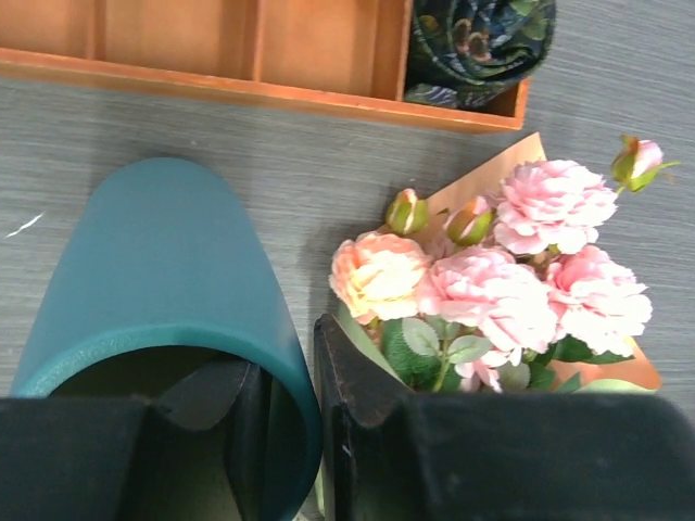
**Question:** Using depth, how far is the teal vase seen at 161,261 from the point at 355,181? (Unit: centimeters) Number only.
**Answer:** 22.5

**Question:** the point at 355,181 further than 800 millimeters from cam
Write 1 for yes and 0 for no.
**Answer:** 0

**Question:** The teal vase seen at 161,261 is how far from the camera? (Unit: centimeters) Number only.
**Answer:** 11.9

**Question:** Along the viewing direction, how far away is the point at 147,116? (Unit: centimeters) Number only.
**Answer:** 27.6

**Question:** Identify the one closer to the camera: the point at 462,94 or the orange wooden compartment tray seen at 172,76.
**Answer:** orange wooden compartment tray seen at 172,76

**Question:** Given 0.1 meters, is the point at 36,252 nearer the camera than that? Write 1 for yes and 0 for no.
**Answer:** 0

